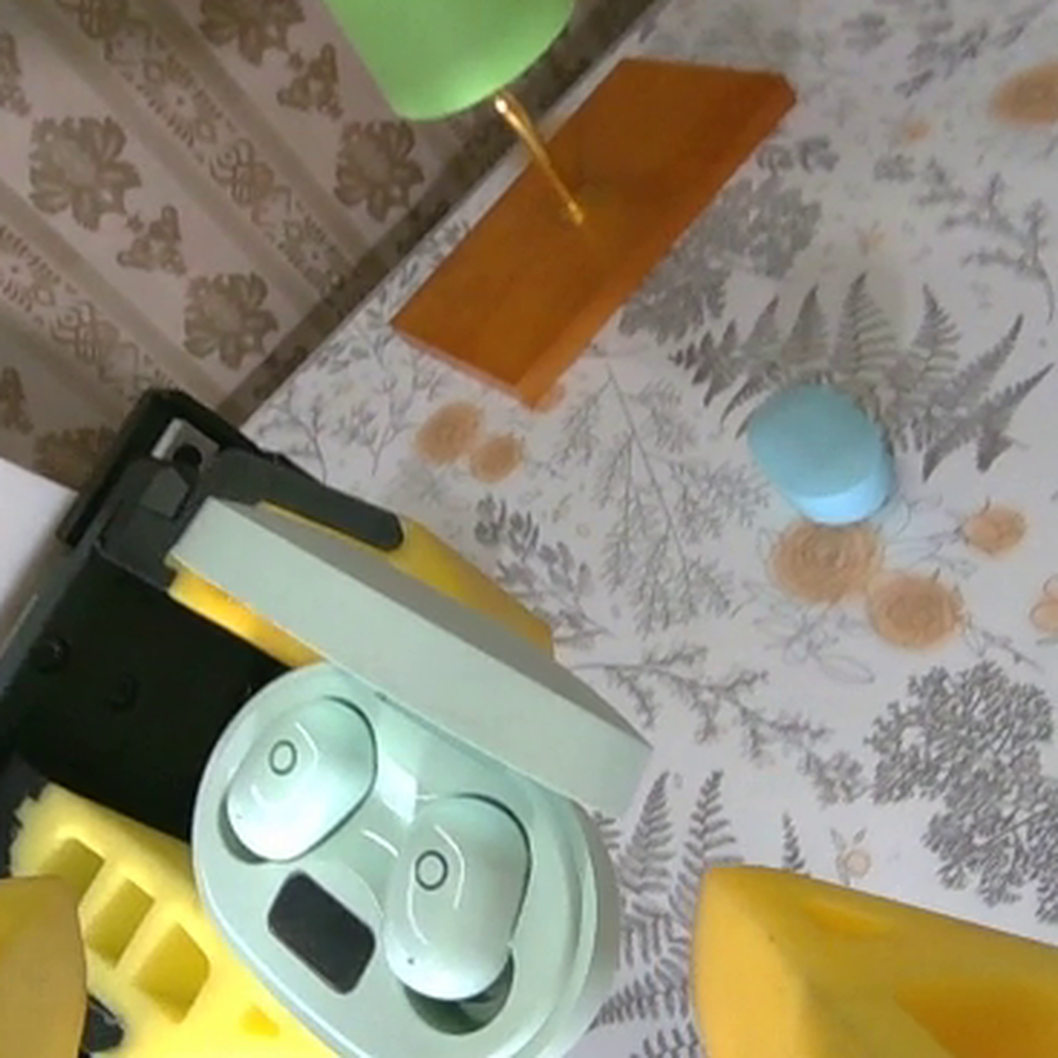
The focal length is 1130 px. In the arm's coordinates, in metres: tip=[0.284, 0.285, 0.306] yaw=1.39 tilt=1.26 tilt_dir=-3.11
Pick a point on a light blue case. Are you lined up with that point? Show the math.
Light blue case: at (817, 448)
Spot straight below the gripper: (557, 1031)
Gap right in the image ~ 0.030 m
Gap up in the image ~ 0.261 m
Image right, in the arm's axes = (cos(yaw), sin(yaw)) = (cos(1.39), sin(1.39)) = (0.180, 0.984)
Image up, in the arm's axes = (-sin(yaw), cos(yaw)) = (-0.984, 0.180)
Move = gap right * image right + gap up * image up = 0.030 * (0.180, 0.984) + 0.261 * (-0.984, 0.180) = (-0.251, 0.076) m
New position = tip + move = (0.284, 0.285) + (-0.251, 0.076) = (0.033, 0.361) m
Distance to move = sqrt((-0.251)**2 + 0.076**2) = 0.262 m
Lined up (within 0.02 m)? 0.262 >= 0.02, so no
